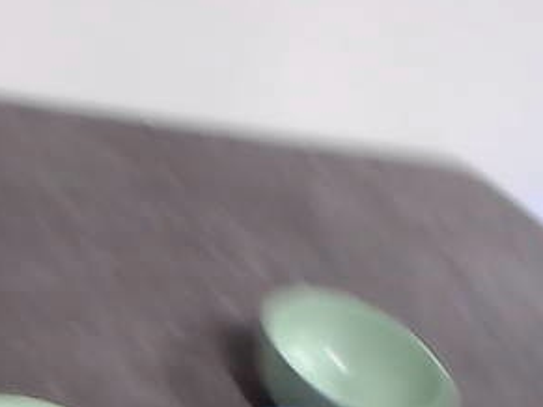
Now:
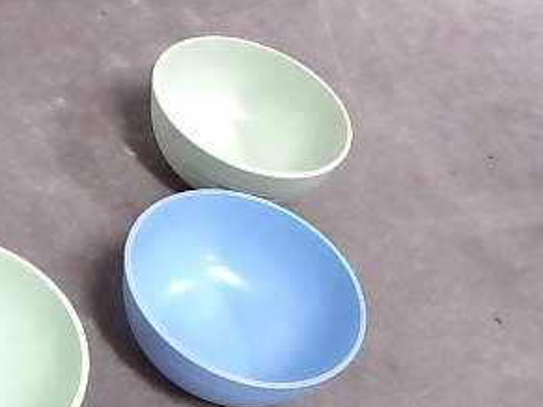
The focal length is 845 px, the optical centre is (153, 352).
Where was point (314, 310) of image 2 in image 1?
out of view
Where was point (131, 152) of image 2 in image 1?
[234, 383]
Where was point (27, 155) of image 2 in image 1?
[135, 368]
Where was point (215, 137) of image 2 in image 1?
[315, 385]
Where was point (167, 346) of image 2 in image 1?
out of view
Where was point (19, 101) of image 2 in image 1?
[136, 323]
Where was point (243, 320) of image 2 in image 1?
out of view
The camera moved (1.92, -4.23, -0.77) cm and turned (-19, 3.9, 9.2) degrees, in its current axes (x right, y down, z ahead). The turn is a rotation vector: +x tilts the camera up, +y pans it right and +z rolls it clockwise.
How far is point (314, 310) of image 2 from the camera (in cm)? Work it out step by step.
Same point in image 1: out of view, so can't triangulate
Estimated depth: about 48.6 cm
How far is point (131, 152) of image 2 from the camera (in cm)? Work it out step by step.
Same point in image 1: (234, 383)
Lens distortion: small
With the camera's turn undone = (234, 383) rotated by (19, -3.9, -9.2) degrees = (159, 87)
Disparity in y = 87 - 152 = -65 px
Pixels from centre = 87 - 352 = -265 px
Depth = (focal length * move down - pixels from centre * move ahead) / disparity = (845 * (-4.23) - (-265) * (-0.77)) / (-65) = (-3574.35 - 204.05) / (-65) = -3778.4 / (-65) = 58.1 cm
